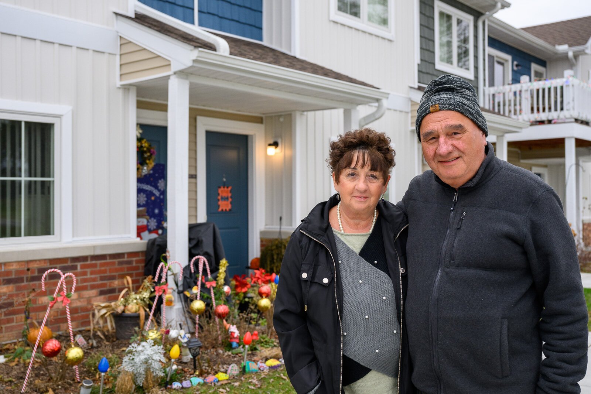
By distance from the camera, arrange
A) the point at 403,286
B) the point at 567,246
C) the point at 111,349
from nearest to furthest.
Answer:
1. the point at 567,246
2. the point at 403,286
3. the point at 111,349

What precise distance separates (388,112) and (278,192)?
8.83ft

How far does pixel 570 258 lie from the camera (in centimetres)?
179

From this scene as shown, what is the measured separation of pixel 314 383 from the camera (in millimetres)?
2127

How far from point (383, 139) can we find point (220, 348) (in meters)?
3.34

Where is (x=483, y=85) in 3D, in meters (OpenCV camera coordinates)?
(4.34, -2.57, 12.48)

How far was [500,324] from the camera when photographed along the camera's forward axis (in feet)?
5.97

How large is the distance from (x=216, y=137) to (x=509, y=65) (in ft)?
34.6

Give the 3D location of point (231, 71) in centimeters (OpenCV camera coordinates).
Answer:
(-64, -126, 542)

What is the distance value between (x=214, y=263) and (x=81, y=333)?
1.46 meters

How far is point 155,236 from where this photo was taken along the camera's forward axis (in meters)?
6.57

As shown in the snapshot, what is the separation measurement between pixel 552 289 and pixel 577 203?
14521mm

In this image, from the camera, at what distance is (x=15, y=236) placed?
511 cm

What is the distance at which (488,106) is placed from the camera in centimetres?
1223

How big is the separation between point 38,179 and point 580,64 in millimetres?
16423

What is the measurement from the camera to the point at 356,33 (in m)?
8.73

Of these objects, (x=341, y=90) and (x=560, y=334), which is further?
(x=341, y=90)

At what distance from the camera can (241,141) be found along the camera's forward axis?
7.68 meters

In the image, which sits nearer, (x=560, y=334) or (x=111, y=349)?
(x=560, y=334)

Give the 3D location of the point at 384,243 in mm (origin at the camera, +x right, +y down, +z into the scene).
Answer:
(360, 187, 2195)

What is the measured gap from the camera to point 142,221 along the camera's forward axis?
6.52 meters

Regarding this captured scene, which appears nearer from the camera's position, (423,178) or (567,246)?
(567,246)

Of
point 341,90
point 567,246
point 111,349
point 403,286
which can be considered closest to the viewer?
point 567,246
